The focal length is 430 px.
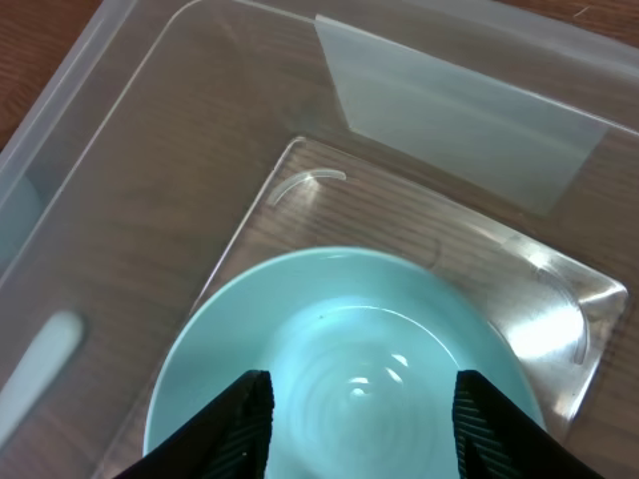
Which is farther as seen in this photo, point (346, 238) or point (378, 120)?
point (346, 238)

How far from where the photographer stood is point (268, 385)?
0.325ft

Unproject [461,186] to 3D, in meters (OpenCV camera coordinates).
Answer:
(0.056, -0.021, 0.166)

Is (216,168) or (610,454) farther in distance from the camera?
(216,168)

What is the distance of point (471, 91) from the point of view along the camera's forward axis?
10.6 cm

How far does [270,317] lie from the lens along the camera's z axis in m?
0.157

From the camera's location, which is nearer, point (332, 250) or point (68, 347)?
point (332, 250)

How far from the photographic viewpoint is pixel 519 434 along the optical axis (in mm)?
62

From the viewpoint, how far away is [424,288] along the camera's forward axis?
0.127 m

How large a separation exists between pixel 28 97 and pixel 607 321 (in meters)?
0.333

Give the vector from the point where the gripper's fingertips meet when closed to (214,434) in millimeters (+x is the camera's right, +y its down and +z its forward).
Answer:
(-24, -5, -28)

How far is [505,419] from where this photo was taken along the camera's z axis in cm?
6.7

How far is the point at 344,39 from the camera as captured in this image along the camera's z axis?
0.118m

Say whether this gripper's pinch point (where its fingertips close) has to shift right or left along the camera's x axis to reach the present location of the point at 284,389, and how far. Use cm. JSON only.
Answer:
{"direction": "left", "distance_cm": 2.1}

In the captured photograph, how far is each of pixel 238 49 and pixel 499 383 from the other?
13.4 cm

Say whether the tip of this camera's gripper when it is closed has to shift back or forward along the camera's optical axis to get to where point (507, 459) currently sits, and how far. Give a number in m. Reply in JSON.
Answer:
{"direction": "back", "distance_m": 0.035}

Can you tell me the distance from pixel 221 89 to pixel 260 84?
0.049ft

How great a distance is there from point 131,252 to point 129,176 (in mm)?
43

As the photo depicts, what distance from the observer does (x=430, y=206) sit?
0.182 metres

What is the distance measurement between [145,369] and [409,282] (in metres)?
0.141

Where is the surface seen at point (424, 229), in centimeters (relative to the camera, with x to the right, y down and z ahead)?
(4.5, -0.4, 18.1)

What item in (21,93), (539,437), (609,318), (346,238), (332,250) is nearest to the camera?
(539,437)

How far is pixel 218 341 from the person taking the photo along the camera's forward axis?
15.0 centimetres

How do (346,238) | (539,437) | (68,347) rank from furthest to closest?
(68,347) > (346,238) > (539,437)

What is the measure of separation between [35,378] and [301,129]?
17.5cm

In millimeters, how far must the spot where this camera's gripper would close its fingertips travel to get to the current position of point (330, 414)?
71

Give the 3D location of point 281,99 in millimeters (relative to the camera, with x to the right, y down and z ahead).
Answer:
(-15, -58, 179)
